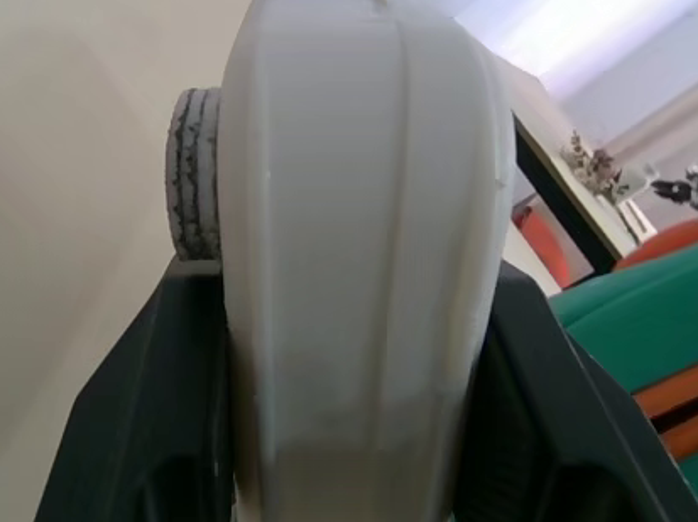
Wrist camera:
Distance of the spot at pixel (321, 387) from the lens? 65 millimetres
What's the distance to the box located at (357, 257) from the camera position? 61 millimetres
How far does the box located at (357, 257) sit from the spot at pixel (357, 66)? 18 millimetres
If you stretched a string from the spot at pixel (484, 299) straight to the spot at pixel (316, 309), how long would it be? 16 millimetres
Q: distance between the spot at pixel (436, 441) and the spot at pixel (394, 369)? 10 millimetres
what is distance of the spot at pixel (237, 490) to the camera 74 millimetres
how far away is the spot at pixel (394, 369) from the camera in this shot 64 millimetres
